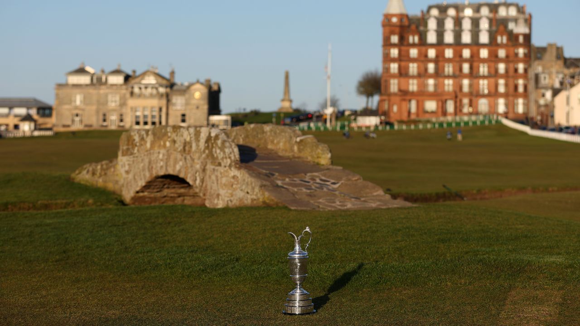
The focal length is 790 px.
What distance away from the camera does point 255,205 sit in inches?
826

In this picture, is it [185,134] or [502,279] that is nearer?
[502,279]

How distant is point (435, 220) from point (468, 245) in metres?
3.34

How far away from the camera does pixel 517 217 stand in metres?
19.0

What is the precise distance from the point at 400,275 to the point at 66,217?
12.0 meters

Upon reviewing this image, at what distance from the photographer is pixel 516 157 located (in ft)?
181

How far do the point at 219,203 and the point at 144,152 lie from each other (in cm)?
440

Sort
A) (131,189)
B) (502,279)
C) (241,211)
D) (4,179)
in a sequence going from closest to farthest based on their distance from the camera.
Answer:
(502,279), (241,211), (131,189), (4,179)

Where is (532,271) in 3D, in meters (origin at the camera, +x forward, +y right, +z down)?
(12.13, 3.73, 1.68)

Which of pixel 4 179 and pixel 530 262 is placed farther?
pixel 4 179

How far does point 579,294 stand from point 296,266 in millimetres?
3887

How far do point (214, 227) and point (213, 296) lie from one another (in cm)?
675

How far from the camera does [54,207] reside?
26156mm

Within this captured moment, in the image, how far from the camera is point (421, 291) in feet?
36.8

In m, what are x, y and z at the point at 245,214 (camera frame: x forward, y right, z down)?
(19.39, -1.10, 1.28)

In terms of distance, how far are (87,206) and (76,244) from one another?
1006 cm

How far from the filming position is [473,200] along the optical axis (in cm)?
2878

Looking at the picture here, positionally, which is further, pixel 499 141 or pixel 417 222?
pixel 499 141

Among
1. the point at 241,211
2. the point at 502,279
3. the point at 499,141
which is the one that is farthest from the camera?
the point at 499,141

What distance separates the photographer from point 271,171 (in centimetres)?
2330

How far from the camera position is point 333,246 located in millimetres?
15023

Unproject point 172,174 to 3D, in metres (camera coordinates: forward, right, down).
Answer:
(24.05, -3.57, 0.37)

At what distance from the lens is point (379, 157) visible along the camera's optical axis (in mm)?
56000
